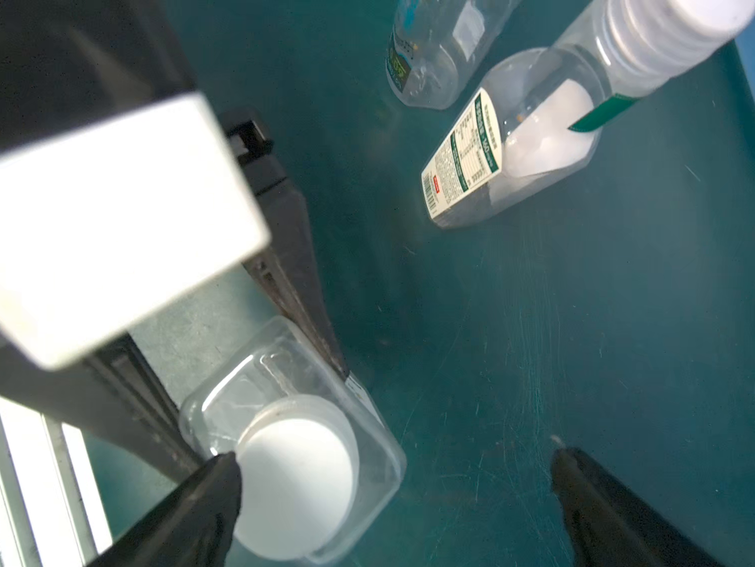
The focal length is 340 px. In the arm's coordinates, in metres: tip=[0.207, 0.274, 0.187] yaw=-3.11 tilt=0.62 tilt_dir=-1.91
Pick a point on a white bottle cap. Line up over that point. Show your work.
White bottle cap: pixel (298, 461)
Where the gripper would land: (375, 442)
Offset right in the picture: about -0.026 m
Offset up in the picture: about 0.003 m
Picture right, in the arm's axes = (cos(yaw), sin(yaw)) = (cos(-3.11), sin(-3.11)) = (-1.000, -0.032)
Picture up, in the arm's axes = (-sin(yaw), cos(yaw)) = (0.032, -1.000)
Move = offset right * picture right + offset up * picture up = -0.026 * (-1.000, -0.032) + 0.003 * (0.032, -1.000) = (0.026, -0.002) m
New position = tip + move = (0.207, 0.274) + (0.026, -0.002) = (0.233, 0.272) m
Length of the move = sqrt(0.026^2 + (-0.002)^2) = 0.026 m
Lined up before the move (within 0.02 m)? 0.026 >= 0.02, so no
